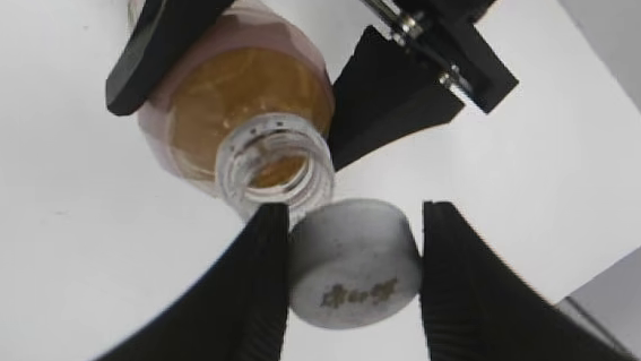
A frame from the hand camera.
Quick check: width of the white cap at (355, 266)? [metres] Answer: About 0.026m.
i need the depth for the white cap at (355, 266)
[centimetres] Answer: About 10.5cm from the camera.
